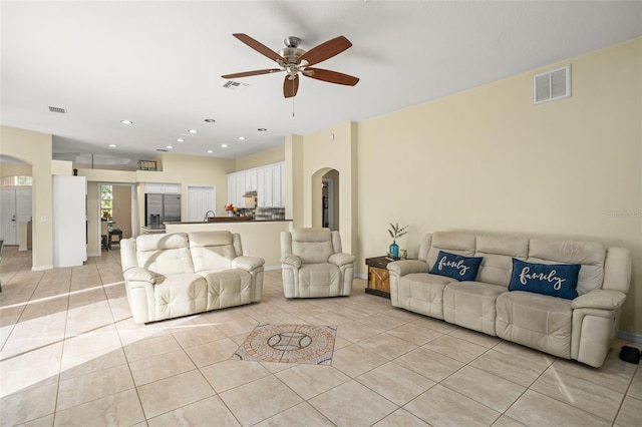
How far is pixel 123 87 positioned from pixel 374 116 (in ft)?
12.3

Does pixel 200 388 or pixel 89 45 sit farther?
pixel 89 45

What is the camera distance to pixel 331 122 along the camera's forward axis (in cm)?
596

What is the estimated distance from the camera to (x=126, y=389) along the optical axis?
2.36m

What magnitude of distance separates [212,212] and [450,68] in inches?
309

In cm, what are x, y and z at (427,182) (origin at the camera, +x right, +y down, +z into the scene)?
(161, -46, 488)

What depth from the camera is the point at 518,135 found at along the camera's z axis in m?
3.88

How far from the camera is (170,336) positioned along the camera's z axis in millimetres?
3344

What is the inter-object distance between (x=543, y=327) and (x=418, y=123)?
3.23 meters

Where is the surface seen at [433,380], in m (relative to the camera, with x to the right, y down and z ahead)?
(0.86, 1.28, 2.47)

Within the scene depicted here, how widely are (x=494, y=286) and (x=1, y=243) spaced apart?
726cm

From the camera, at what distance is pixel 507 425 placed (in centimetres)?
197

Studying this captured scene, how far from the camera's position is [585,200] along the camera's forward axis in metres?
3.39

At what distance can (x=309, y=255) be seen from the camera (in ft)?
16.2

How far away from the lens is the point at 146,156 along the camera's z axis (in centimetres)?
959

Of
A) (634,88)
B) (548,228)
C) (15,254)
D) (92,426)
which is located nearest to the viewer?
(92,426)

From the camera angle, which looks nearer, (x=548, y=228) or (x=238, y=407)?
(x=238, y=407)

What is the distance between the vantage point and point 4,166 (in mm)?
10195

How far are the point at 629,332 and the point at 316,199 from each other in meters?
5.12

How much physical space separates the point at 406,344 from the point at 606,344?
1.56m

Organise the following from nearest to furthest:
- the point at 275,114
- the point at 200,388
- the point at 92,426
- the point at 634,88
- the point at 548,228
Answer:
the point at 92,426 → the point at 200,388 → the point at 634,88 → the point at 548,228 → the point at 275,114

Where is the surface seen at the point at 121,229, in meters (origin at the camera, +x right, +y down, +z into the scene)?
(-7.11, 0.55, 11.52)

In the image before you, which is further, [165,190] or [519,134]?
[165,190]
